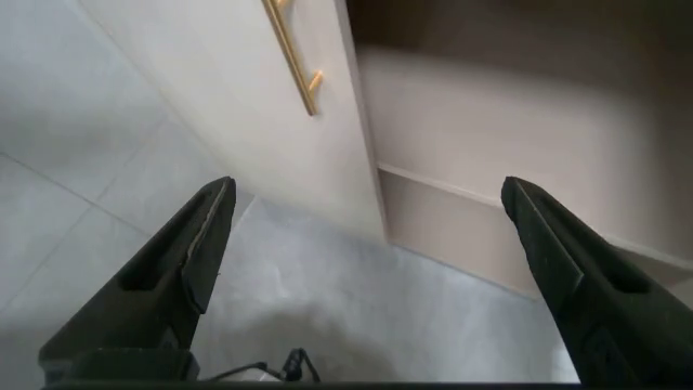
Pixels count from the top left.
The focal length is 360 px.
### Checking: how far is the surface at (489,295) from the surface at (573,20), in mm?
511 mm

### How much further from the lens than the surface at (397,130) is the surface at (38,341), in mm?
110 mm

### how far away is the surface at (483,171) from the camera in this shot
Give it in mm.
442 mm

### am i right that the surface at (572,140) is further from camera than the surface at (489,295)
nope

### the surface at (573,20) vs the surface at (389,230), which is further away
the surface at (389,230)

